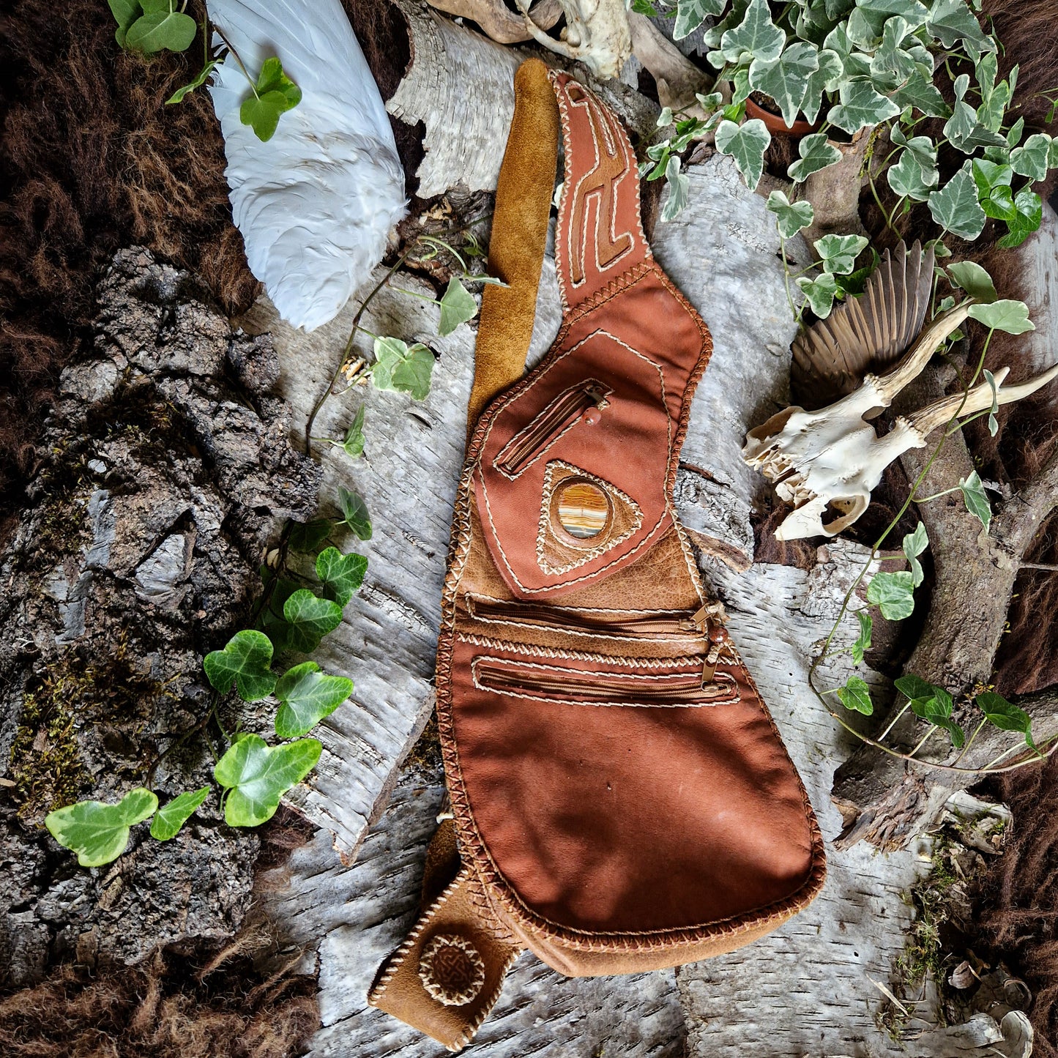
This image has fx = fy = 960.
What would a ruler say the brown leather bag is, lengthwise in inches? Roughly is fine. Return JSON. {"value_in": 18}
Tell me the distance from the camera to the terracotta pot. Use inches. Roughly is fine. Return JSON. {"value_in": 23}
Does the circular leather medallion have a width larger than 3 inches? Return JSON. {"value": false}
